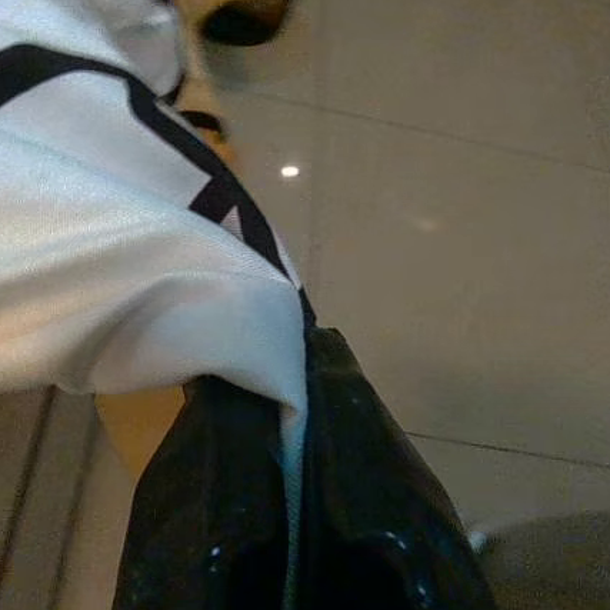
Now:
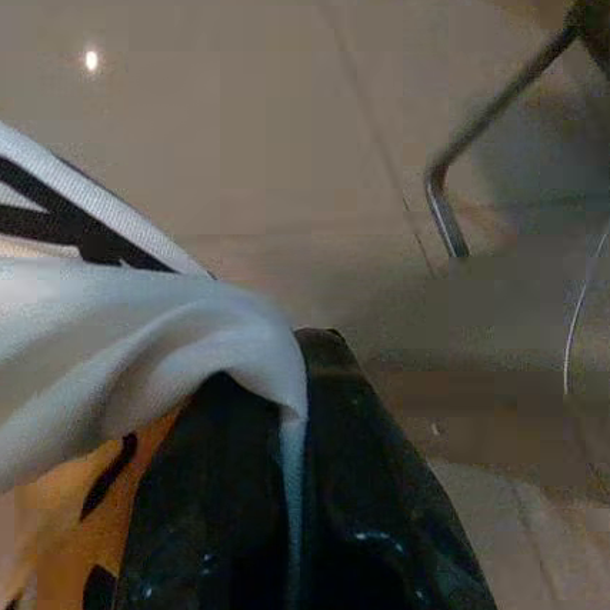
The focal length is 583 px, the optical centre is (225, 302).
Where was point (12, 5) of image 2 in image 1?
[362, 163]
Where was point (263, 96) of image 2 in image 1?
[575, 308]
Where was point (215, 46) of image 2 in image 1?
[536, 247]
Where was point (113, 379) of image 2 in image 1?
moved
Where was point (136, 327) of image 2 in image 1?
moved
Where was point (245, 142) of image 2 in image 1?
[551, 349]
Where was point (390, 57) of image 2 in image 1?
out of view
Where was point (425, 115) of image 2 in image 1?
out of view
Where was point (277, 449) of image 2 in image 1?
on the gripper
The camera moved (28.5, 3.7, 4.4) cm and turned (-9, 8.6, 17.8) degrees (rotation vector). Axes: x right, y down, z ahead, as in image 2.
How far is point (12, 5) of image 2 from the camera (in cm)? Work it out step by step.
Same point in image 1: (362, 163)
Lens distortion: small
Corrected for the turn = (362, 163) rotated by (9, -8.6, -17.8) degrees = (214, 43)
Shift in x = 214 - 12 = 202 px
Pixels from centre = 214 - 225 = -11 px
Depth = (focal length * move right - pixels from centre * move ahead) / shift = (583 * 28.5 - (-11) * 4.4) / 202 = (16615.5 - (-48.4)) / 202 = 16663.9 / 202 = 82.5 cm
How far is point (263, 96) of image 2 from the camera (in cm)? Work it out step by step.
Same point in image 1: (575, 308)
Lens distortion: small
Corrected for the turn = (575, 308) rotated by (9, -8.6, -17.8) degrees = (445, 130)
Shift in x = 445 - 263 = 182 px
Pixels from centre = 445 - 225 = 220 px
Depth = (focal length * move right - pixels from centre * move ahead) / shift = (583 * 28.5 - 220 * 4.4) / 182 = (16615.5 - 968) / 182 = 15647.5 / 182 = 86.0 cm
